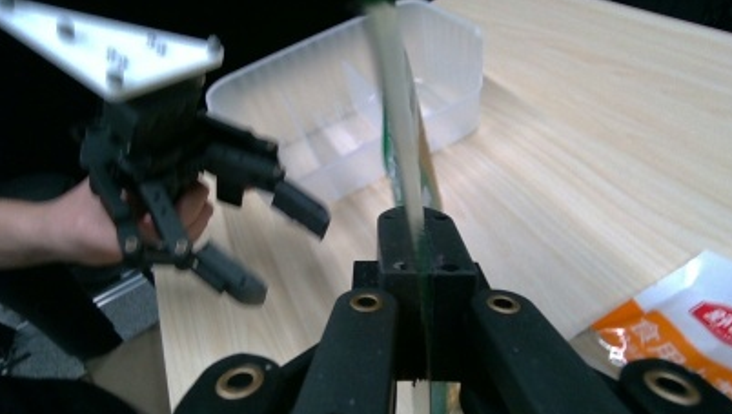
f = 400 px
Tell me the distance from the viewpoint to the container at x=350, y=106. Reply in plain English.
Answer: Close to 45.8 centimeters.
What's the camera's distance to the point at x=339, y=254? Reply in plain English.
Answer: Estimated at 33.1 centimeters.
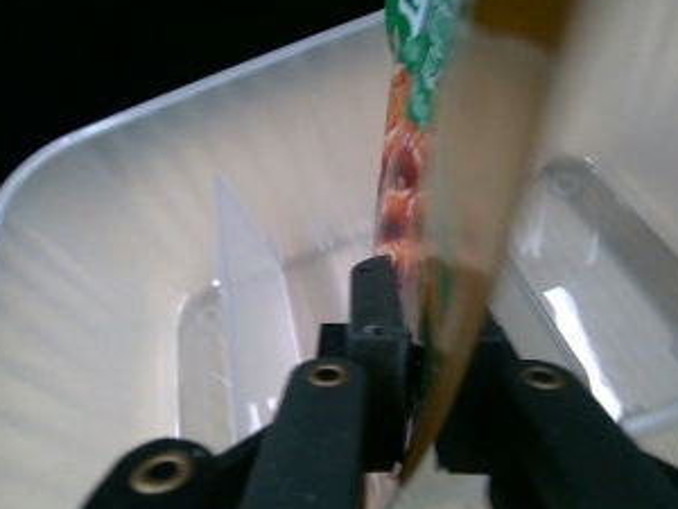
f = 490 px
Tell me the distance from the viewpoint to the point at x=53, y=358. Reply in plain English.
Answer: Close to 15.7 centimeters.
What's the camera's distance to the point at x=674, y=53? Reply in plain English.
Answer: Estimated at 17.1 centimeters.
